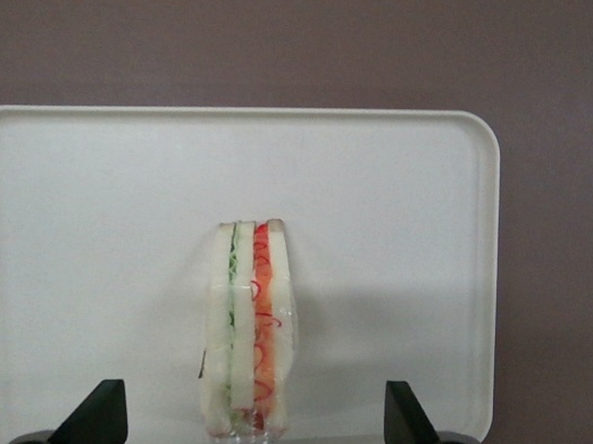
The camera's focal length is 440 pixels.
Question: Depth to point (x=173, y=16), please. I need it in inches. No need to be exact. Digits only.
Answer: 12

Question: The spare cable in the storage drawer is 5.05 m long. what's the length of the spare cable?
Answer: The spare cable is 5.05 m long.

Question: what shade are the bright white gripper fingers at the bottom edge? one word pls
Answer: Black

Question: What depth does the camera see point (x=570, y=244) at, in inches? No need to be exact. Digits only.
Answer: 14

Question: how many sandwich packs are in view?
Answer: There is one sandwich pack in view.

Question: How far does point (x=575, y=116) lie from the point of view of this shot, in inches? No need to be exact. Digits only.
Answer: 14

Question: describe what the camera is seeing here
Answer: A wrapped sandwich with green and red-orange fillings lies on an off-white tray with rounded corners. The tray rests on a plain brownish surface, and two dark gripper fingers poke in at the bottom of the view.

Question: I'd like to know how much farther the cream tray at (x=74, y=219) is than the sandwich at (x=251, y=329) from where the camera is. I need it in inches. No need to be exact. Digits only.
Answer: 2

